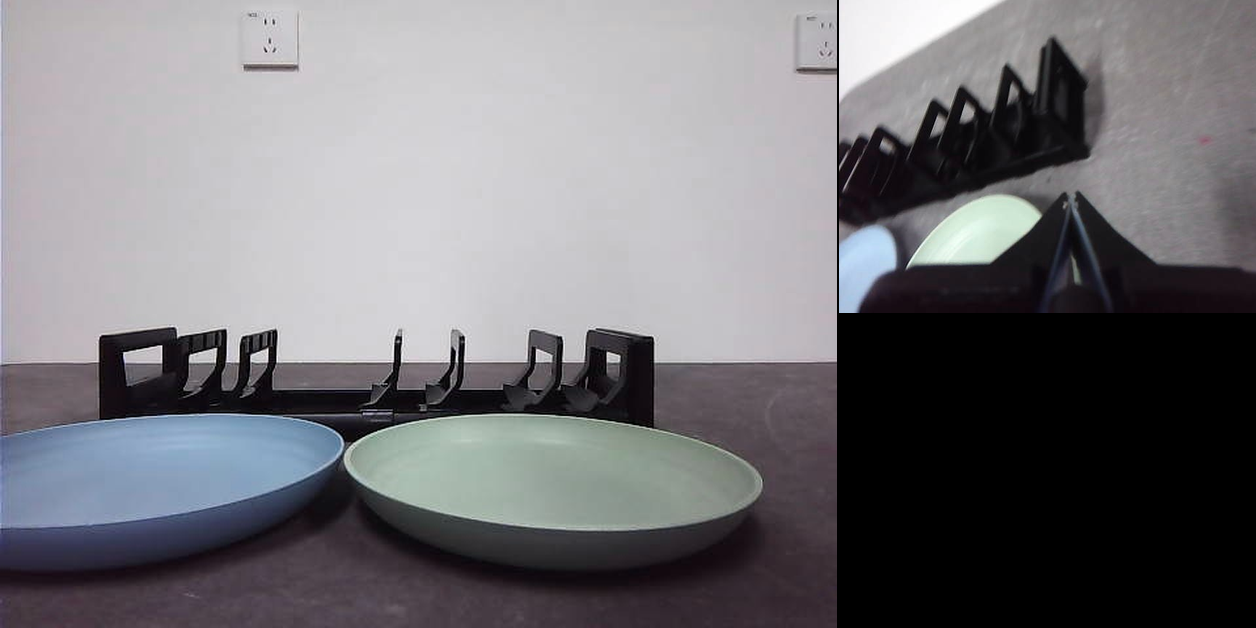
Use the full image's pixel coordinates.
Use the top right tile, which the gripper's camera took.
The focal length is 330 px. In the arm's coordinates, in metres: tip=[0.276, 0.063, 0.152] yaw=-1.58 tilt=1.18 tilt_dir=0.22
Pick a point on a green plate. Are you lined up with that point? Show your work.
Green plate: at (979, 229)
Where the gripper would land if lowered vertically: (1169, 300)
Offset right in the image ≈ -0.184 m
Offset up in the image ≈ 0.094 m
Image right, in the arm's axes = (cos(yaw), sin(yaw)) = (cos(-1.58), sin(-1.58)) = (-0.009, -1.000)
Image up, in the arm's axes = (-sin(yaw), cos(yaw)) = (1.000, -0.009)
Move = offset right × image right + offset up × image up = -0.184 × (-0.009, -1.000) + 0.094 × (1.000, -0.009) = (0.096, 0.183) m
Goal = tip + move = (0.276, 0.063) + (0.096, 0.183) = (0.372, 0.246) m
Length of the move = √(0.096² + 0.183²) = 0.207 m
Lined up (within 0.02 m)? 0.207 ≥ 0.02, so no
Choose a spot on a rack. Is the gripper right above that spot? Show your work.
Rack: at (1044, 120)
Where the gripper would land if lowered vertically: (1169, 300)
Offset right in the image ≈ -0.065 m
Offset up in the image ≈ 0.140 m
Image right, in the arm's axes = (cos(yaw), sin(yaw)) = (cos(-1.58), sin(-1.58)) = (-0.009, -1.000)
Image up, in the arm's axes = (-sin(yaw), cos(yaw)) = (1.000, -0.009)
Move = offset right × image right + offset up × image up = -0.065 × (-0.009, -1.000) + 0.140 × (1.000, -0.009) = (0.141, 0.064) m
Goal = tip + move = (0.276, 0.063) + (0.141, 0.064) = (0.417, 0.127) m
Length of the move = √(0.141² + 0.064²) = 0.155 m
Lined up (within 0.02 m)? 0.155 ≥ 0.02, so no
